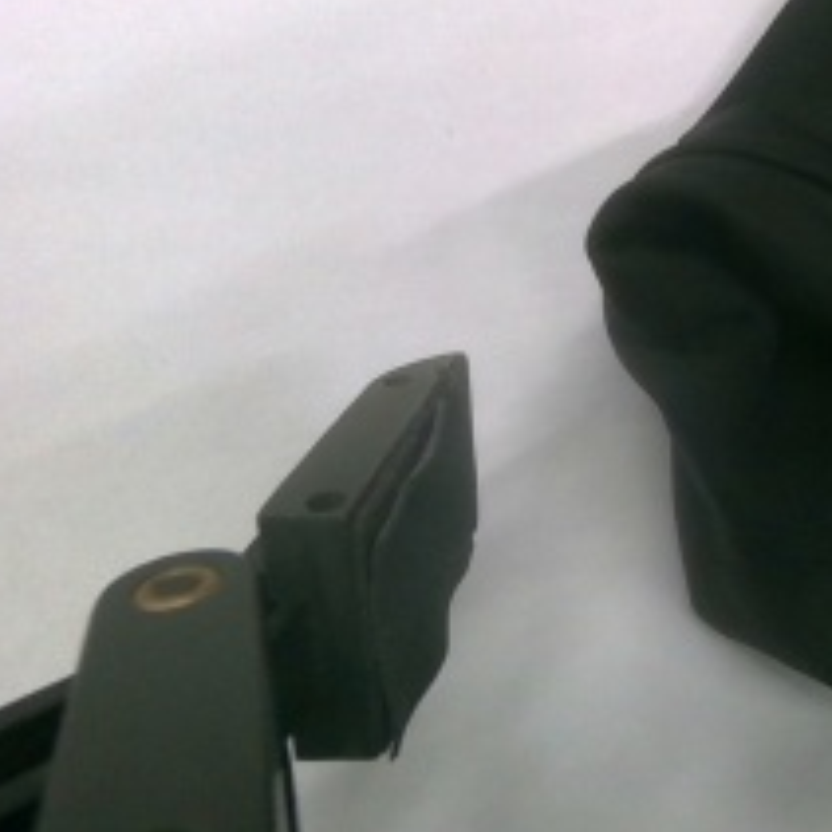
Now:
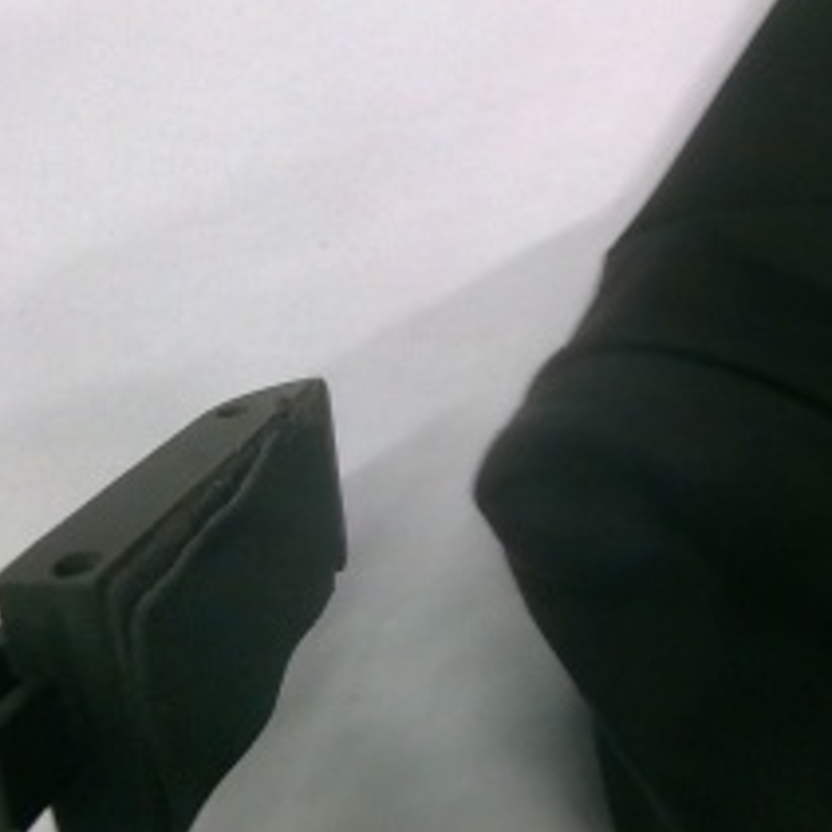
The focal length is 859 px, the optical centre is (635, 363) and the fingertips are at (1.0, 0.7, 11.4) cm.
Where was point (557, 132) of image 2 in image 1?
[637, 53]
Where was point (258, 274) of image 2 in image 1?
[399, 148]
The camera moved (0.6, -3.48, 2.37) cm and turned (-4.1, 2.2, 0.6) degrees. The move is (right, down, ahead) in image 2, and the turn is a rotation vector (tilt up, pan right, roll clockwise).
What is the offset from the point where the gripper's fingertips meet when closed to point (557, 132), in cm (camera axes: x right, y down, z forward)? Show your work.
Same point in image 1: (637, 53)
Lens distortion: small
Without the rotation = (637, 53) rotated by (4.1, -2.2, -0.6) degrees = (600, -19)
Parallax in y = -19 - 132 = -151 px
Pixels from centre = -19 - 363 = -382 px
Depth = (focal length * move down - pixels from centre * move ahead) / parallax = (859 * (-3.48) - (-382) * 2.37) / (-151) = (-2989.32 - (-905.34)) / (-151) = -2083.98 / (-151) = 13.8 cm
Right of the camera = (x - centre x) * depth / focal length = (557 - 635) * 13.8 / 859 = -1.3 cm
Down from the camera = (y - centre y) * depth / focal length = (132 - 363) * 13.8 / 859 = -3.7 cm
From the fingertips = (right, down, depth) - fingertips = (-1.3, -3.7, 13.8) - (1.0, 0.7, 11.4) = (-2.3, -4.4, 2.4) cm
Between the fingers? no
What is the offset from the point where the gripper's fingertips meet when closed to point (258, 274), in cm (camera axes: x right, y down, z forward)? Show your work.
Same point in image 1: (399, 148)
Lens distortion: small
Without the rotation = (399, 148) rotated by (4.1, -2.2, -0.6) degrees = (355, 81)
Parallax in y = 81 - 274 = -193 px
Pixels from centre = 81 - 363 = -282 px
Depth = (focal length * move down - pixels from centre * move ahead) / parallax = (859 * (-3.48) - (-282) * 2.37) / (-193) = (-2989.32 - (-668.34)) / (-193) = -2320.98 / (-193) = 12.0 cm
Right of the camera = (x - centre x) * depth / focal length = (258 - 635) * 12.0 / 859 = -5.3 cm
Down from the camera = (y - centre y) * depth / focal length = (274 - 363) * 12.0 / 859 = -1.2 cm
From the fingertips = (right, down, depth) - fingertips = (-5.3, -1.2, 12.0) - (1.0, 0.7, 11.4) = (-6.3, -1.9, 0.6) cm
Between the fingers? no
